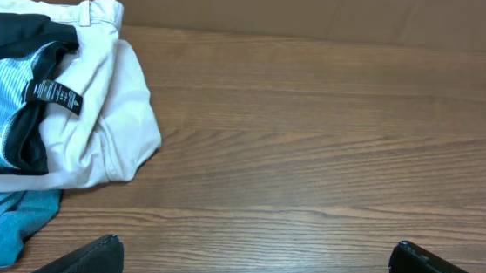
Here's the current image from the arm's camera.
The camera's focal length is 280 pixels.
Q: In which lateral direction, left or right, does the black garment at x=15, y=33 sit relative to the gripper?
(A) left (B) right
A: (A) left
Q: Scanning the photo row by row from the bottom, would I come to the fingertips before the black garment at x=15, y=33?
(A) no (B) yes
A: (B) yes
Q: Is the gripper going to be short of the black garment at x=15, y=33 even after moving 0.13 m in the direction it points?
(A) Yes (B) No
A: (A) Yes
